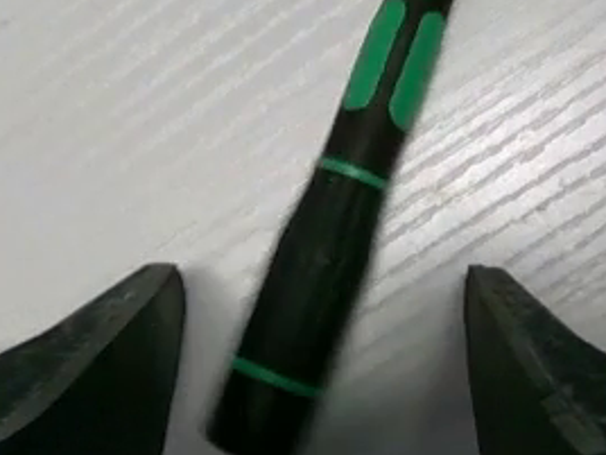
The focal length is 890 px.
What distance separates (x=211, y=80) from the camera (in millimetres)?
161

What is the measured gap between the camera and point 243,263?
157mm

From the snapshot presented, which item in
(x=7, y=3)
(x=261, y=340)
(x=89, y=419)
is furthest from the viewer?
(x=7, y=3)

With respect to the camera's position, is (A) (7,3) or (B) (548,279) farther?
(A) (7,3)

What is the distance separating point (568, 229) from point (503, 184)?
0.044 feet

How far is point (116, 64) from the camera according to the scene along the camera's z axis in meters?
0.16

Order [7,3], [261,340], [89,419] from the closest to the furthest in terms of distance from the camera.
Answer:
[89,419], [261,340], [7,3]

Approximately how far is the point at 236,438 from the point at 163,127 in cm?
5.6

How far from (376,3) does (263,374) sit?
0.07 meters

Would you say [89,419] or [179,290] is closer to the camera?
[89,419]

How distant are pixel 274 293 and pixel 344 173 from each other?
0.076 feet

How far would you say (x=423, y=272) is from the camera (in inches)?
5.96

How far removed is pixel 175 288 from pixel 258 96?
0.122 ft

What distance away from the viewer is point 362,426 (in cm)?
15.1

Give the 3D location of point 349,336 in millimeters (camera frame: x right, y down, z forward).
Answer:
(8, 18, 153)

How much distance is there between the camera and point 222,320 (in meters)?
0.16

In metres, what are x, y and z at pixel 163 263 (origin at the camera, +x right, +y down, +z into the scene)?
(-0.024, 0.006, 0.154)

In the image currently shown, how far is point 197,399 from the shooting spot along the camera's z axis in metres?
0.16

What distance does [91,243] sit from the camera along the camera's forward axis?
162 millimetres

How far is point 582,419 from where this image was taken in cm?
8.3

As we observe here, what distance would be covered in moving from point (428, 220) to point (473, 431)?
0.04 meters

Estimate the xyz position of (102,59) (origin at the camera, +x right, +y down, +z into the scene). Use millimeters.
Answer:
(-37, -31, 165)

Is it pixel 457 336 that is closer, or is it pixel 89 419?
pixel 89 419
